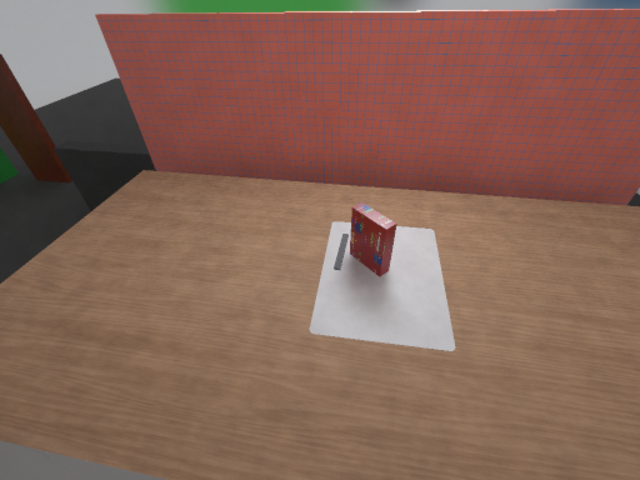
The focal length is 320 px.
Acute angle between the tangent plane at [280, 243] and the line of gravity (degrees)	90°
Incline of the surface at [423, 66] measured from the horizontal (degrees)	90°
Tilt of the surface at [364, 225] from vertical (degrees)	0°
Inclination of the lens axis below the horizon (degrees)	40°
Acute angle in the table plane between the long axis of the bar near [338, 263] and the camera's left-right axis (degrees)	77°
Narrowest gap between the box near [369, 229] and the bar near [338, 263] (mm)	15 mm
